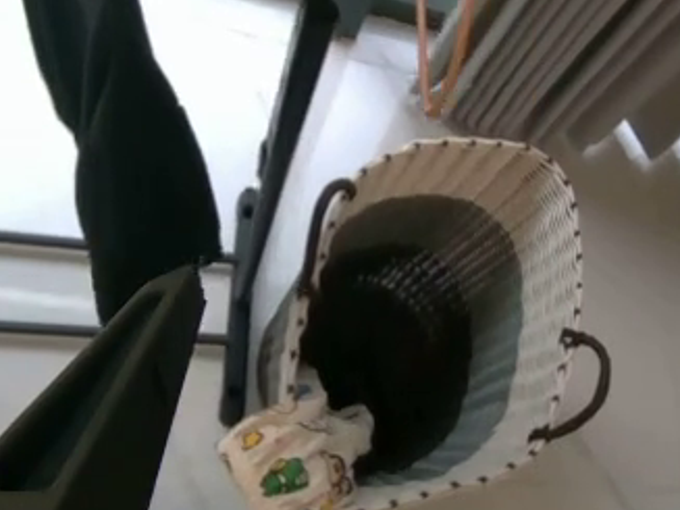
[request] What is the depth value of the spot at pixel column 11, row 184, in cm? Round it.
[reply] 143
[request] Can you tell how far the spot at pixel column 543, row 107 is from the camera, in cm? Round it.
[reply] 167
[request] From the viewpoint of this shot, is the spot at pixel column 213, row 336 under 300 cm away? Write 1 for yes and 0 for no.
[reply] 1
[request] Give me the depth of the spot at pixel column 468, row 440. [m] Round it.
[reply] 1.18
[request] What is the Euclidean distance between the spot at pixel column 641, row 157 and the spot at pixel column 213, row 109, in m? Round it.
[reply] 1.19
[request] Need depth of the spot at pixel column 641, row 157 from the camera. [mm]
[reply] 1862
